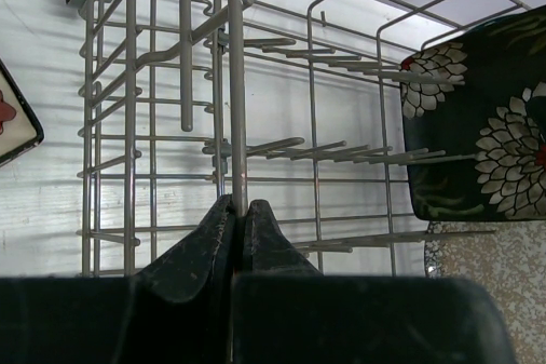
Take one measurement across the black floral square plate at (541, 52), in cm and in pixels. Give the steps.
True size ≈ 19.5 cm
Opposite edges: (497, 19), (515, 219)
Size in the image = √((515 − 497)² + (219 − 19)²) = 201 px
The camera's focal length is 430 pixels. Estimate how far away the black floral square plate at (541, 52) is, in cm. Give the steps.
Depth = focal length × true size ÷ size in the image = 430 × 19.5 ÷ 201 = 41.7 cm
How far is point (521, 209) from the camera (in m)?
0.391
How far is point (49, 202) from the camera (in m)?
0.315
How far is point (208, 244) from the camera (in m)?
0.098
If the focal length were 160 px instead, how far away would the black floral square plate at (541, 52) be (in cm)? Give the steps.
Depth = focal length × true size ÷ size in the image = 160 × 19.5 ÷ 201 = 15.5 cm
